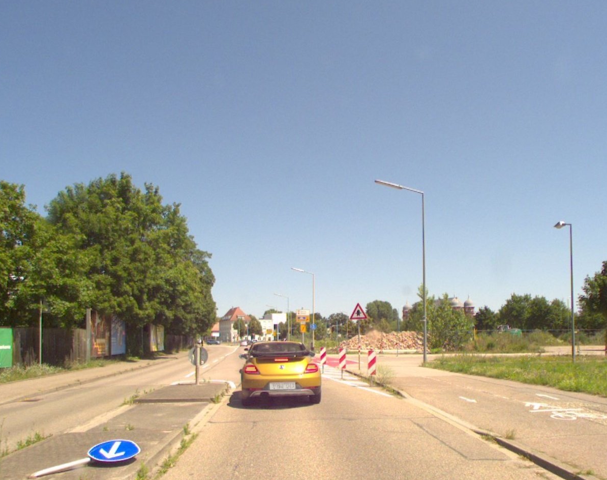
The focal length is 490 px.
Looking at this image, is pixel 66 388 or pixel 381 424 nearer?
pixel 381 424

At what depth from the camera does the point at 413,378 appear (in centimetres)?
1571

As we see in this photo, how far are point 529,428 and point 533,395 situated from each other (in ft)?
13.7

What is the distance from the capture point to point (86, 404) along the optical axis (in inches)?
450

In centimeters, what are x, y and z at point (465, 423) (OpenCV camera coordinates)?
(275, 306, 793)

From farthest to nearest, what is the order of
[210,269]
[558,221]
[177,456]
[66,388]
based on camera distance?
1. [210,269]
2. [558,221]
3. [66,388]
4. [177,456]

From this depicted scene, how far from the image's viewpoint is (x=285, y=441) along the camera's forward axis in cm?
674

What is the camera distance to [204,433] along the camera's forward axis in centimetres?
756

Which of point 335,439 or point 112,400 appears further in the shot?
point 112,400

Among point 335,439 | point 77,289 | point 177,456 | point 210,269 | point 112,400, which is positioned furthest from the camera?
point 210,269

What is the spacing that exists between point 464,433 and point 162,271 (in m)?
34.5

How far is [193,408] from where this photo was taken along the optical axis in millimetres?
10326

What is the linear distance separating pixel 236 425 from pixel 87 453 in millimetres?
2945

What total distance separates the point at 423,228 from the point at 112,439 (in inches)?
781

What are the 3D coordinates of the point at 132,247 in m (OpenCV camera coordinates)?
(-10.42, 0.58, 30.41)

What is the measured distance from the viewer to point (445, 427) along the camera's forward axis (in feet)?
25.2

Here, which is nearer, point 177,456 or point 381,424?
point 177,456

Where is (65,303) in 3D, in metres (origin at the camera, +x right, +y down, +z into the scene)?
(-10.30, 2.75, 21.11)

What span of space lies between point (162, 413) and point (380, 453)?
5.62m

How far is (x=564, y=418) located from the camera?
7779 millimetres

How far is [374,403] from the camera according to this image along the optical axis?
1034 cm

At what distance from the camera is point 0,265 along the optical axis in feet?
62.5

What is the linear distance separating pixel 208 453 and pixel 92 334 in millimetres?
22928
